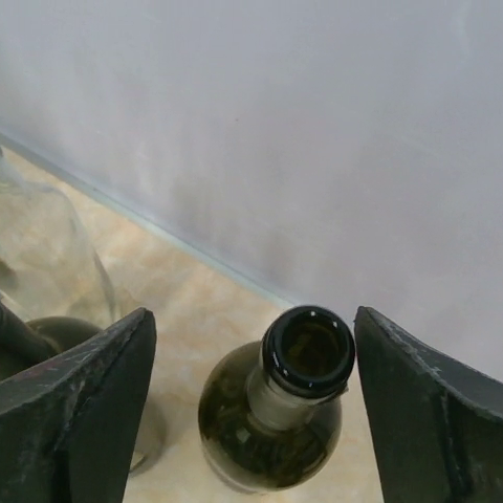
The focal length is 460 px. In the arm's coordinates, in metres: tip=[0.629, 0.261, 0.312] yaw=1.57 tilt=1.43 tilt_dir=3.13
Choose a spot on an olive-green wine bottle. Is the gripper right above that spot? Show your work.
Olive-green wine bottle: pixel (278, 383)
Spot straight below the gripper: (241, 379)
Gap right in the picture: about 0.007 m
Gap up in the picture: about -0.023 m
Picture right, in the arm's axes = (cos(yaw), sin(yaw)) = (cos(1.57), sin(1.57)) = (0.001, 1.000)
Picture up, in the arm's axes = (-sin(yaw), cos(yaw)) = (-1.000, 0.001)
Move = gap right * picture right + gap up * picture up = 0.007 * (0.001, 1.000) + (-0.023) * (-1.000, 0.001) = (0.023, 0.007) m
Goal = tip + move = (0.629, 0.261) + (0.023, 0.007) = (0.652, 0.268) m
Distance to move = sqrt(0.023^2 + 0.007^2) = 0.024 m
Lined up (within 0.02 m)? 0.024 >= 0.02, so no
